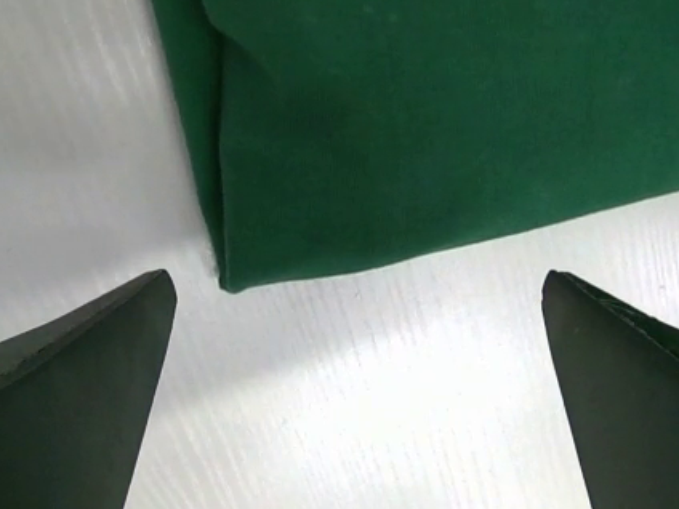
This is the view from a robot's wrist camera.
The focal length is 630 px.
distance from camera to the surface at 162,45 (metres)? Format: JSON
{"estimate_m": 0.162}
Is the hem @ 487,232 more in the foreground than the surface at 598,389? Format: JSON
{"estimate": false}
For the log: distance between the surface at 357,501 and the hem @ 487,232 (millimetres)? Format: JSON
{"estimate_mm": 119}
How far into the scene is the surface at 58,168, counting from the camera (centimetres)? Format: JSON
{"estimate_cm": 16.8}
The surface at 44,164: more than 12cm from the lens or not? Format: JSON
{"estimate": true}
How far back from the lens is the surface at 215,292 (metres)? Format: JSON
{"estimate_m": 0.195}
